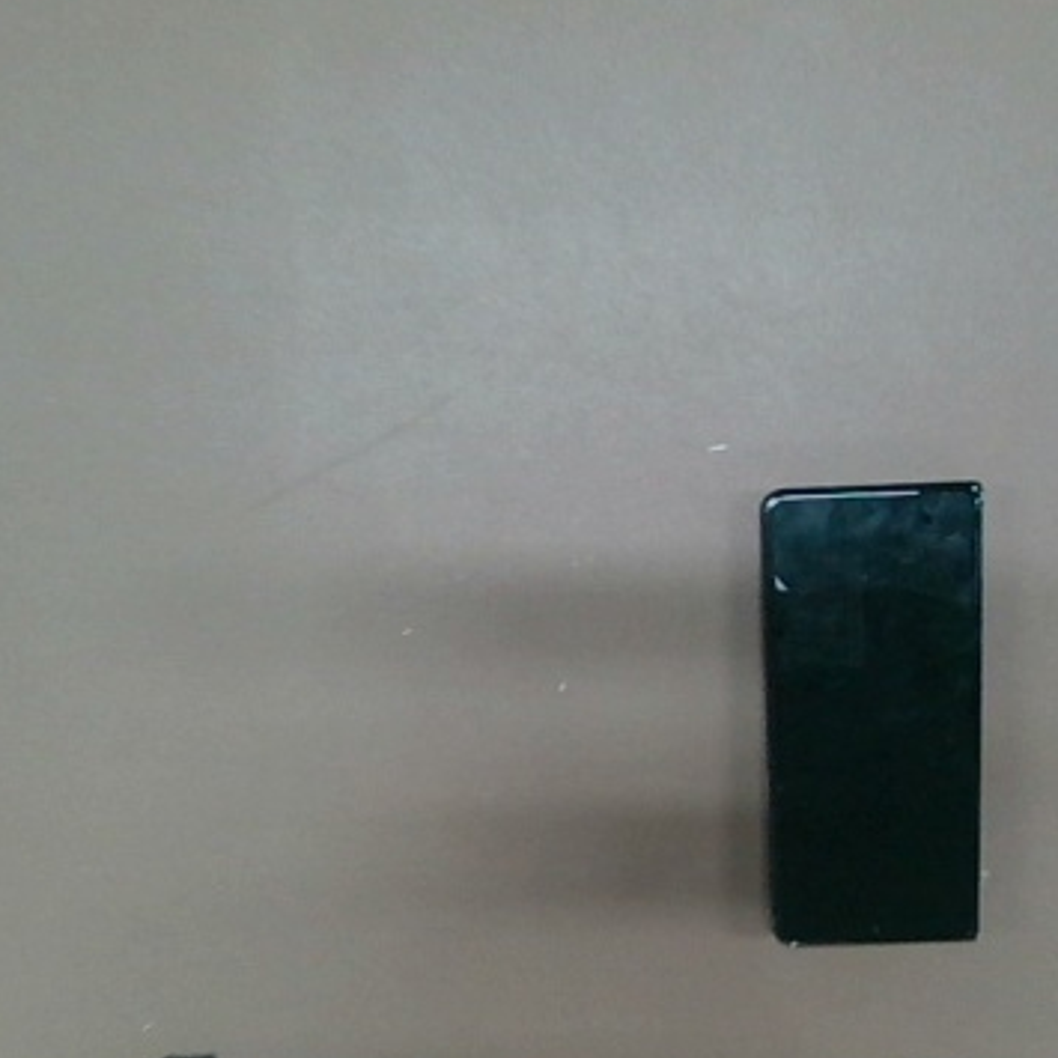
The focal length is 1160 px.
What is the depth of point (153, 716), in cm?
39.3
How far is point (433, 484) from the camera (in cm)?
37.8
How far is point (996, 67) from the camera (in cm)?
35.2
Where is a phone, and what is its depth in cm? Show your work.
Position in the image: (868, 570)
Opposite edges: (871, 487), (871, 940)
Size in pixels = 940 - 487 = 453 px
Real size ≈ 15.4 cm
Depth = focal length × real size / size in pixels = 1160 × 15.4 / 453 = 39.4 cm
